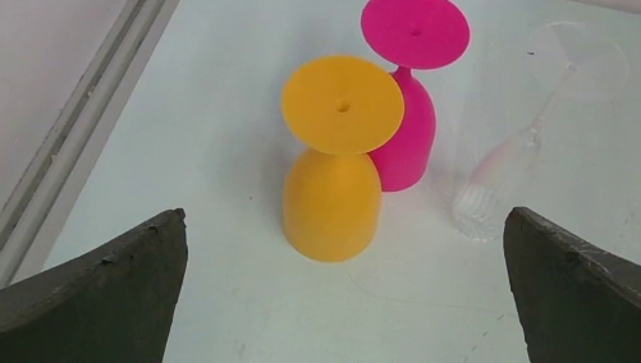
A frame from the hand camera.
Prompt: How far back from the lens is the surface at [276, 194]?
A. 0.72 m B. 1.06 m C. 0.49 m D. 0.33 m
Response: C

Prompt: Of the two, the surface at [393, 183] and the surface at [443, 61], which one is farther back?
A. the surface at [393, 183] B. the surface at [443, 61]
Response: A

Prompt: Say the depth of the surface at [424, 92].
A. 0.44 m B. 0.65 m
Response: A

Prompt: Give me the depth of the surface at [340, 226].
A. 0.41 m B. 0.19 m
Response: A

Prompt: What distance separates the surface at [340, 59] from the camera?
A. 0.23 m B. 0.35 m C. 0.15 m D. 0.54 m
Response: B

Prompt: Let me know the depth of the surface at [283, 275].
A. 0.87 m B. 0.45 m C. 0.24 m
Response: B

Prompt: Estimate, in the real 3D scene, the distance from the surface at [276, 194] to the surface at [283, 275].
A. 0.07 m B. 0.11 m C. 0.17 m
Response: A

